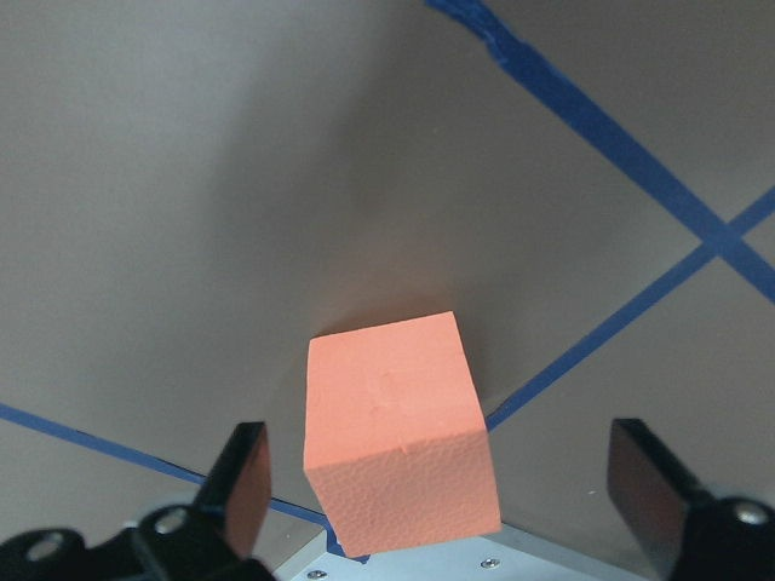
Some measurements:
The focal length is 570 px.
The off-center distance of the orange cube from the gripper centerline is 0.5 inches left.
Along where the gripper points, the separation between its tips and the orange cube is 0.8 inches.
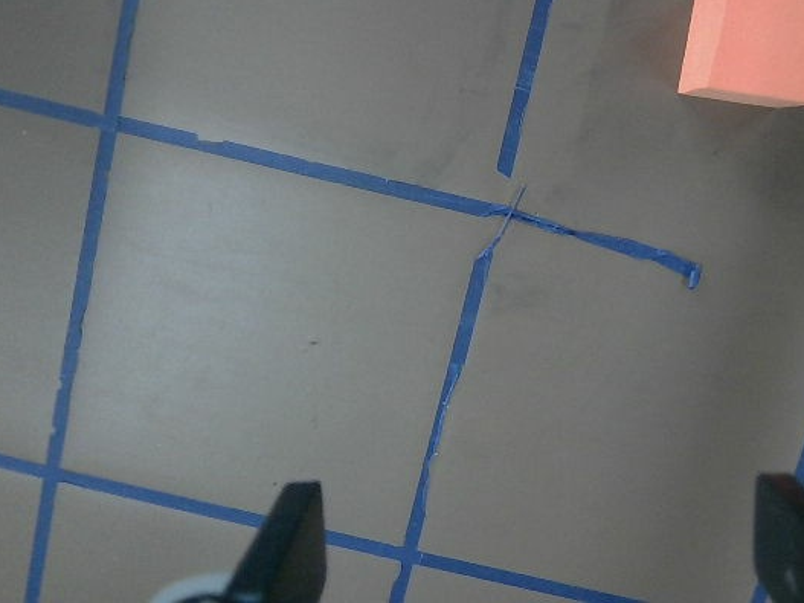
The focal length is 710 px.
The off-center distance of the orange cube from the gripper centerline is 5.1 inches right.
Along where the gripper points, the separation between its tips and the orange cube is 8.9 inches.
